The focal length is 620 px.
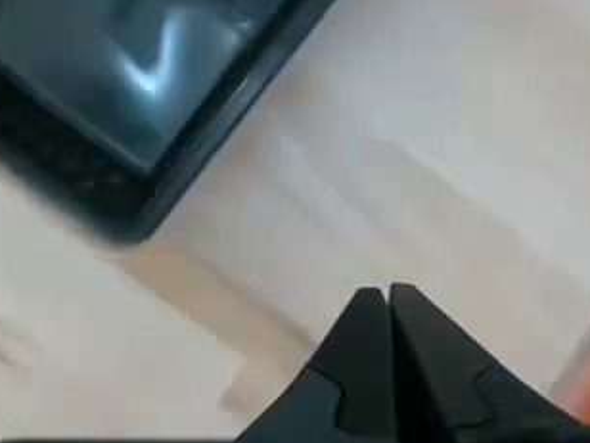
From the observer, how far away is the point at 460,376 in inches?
2.80

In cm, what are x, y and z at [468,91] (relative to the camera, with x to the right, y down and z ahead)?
(6.3, -4.7, 22.3)

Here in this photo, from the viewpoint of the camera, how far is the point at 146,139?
0.233m

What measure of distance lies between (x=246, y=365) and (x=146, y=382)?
4.0cm

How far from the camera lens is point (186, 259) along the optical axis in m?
0.255

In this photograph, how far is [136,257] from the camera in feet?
0.827

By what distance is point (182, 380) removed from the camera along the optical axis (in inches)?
10.03

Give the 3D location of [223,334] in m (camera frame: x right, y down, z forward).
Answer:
(-0.029, 0.046, 0.256)

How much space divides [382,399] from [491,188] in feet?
0.568

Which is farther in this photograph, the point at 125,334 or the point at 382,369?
the point at 125,334

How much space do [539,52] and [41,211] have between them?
201mm

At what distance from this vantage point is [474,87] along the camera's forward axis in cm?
22.3

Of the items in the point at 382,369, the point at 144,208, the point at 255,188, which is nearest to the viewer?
the point at 382,369

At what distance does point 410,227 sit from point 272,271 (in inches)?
2.03

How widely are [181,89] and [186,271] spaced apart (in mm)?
73

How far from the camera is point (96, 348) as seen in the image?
0.251 m

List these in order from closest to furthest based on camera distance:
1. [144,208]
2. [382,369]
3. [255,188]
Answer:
[382,369], [144,208], [255,188]

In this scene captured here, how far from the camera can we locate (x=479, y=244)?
22.4 centimetres

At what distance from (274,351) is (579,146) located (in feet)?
0.473

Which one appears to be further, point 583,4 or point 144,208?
point 583,4

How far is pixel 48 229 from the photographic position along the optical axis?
24.9 centimetres

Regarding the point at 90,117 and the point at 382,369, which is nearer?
the point at 382,369

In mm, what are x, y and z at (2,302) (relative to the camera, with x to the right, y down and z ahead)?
(-115, 32, 248)
